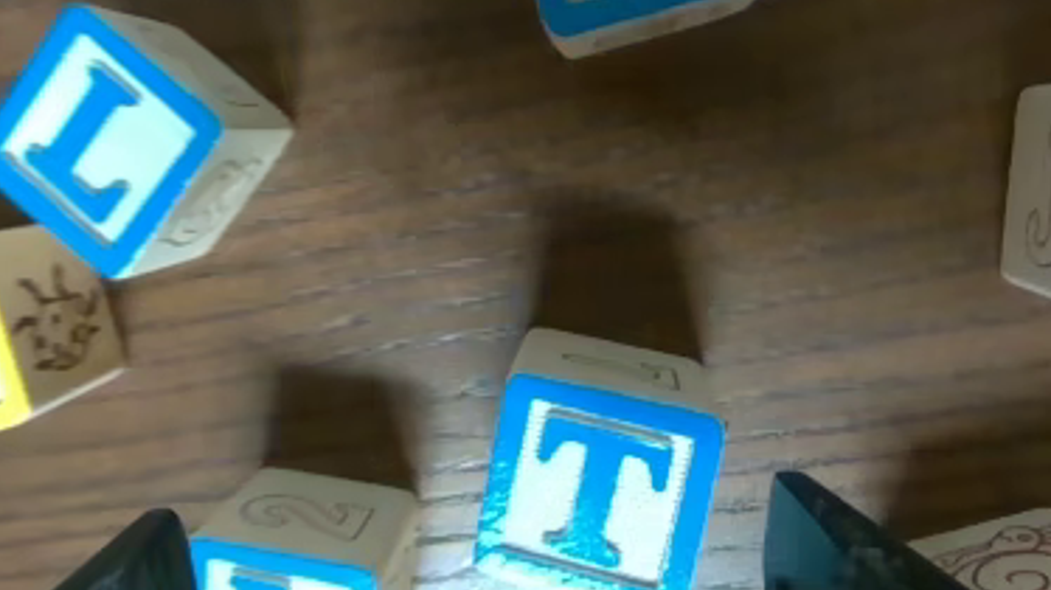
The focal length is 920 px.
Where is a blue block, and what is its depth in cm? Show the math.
Location: (608, 456)
Edge pixels: (490, 469), (706, 519)
Size in pixels = sqrt((706 - 490)^2 + (519 - 469)^2) = 222 px
Real size: about 3.0 cm
Distance = focal length * real size / size in pixels = 920 * 3.0 / 222 = 12.4 cm
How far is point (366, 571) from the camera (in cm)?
13.3
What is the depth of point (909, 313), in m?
0.144
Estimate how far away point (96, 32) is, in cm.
13.0
